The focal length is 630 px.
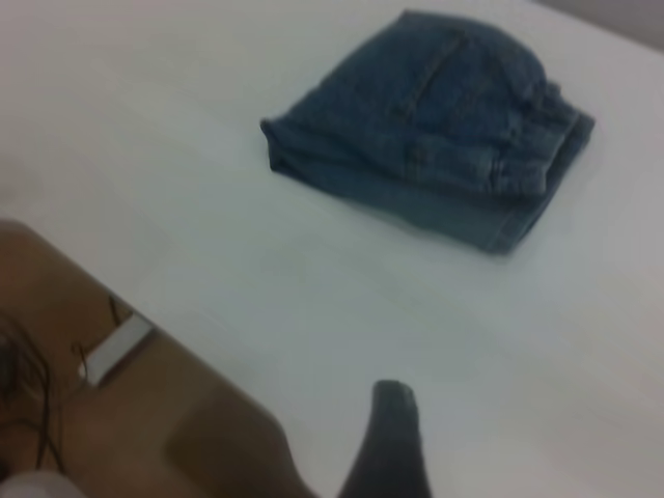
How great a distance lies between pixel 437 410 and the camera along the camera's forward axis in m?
0.472

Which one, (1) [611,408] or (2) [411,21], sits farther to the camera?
(2) [411,21]

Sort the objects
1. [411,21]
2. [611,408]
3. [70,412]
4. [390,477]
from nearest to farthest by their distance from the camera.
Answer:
[390,477]
[611,408]
[411,21]
[70,412]

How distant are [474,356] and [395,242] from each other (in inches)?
4.82

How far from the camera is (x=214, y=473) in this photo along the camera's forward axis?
1552 millimetres

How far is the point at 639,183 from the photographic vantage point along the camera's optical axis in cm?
58.5

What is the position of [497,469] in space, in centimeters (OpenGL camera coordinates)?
(12.0, -15.2, -44.8)

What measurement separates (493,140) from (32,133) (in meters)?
0.457

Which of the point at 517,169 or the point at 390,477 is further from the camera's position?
the point at 517,169

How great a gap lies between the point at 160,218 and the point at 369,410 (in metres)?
0.262

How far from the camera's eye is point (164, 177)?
61.0 cm

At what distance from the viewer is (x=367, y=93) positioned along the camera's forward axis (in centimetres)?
61.4

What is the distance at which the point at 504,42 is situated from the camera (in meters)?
0.622

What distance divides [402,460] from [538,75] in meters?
0.571

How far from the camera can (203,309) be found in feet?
1.726

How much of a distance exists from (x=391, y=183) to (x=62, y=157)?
0.328 m

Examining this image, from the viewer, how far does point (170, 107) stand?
662mm

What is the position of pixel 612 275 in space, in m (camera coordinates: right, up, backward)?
(0.239, -0.018, -0.533)

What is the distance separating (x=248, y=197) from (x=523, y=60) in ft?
0.957

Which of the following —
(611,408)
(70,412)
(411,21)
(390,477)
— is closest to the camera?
(390,477)

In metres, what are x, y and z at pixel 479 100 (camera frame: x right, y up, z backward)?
(0.143, 0.145, -0.594)

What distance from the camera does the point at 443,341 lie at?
50.3cm
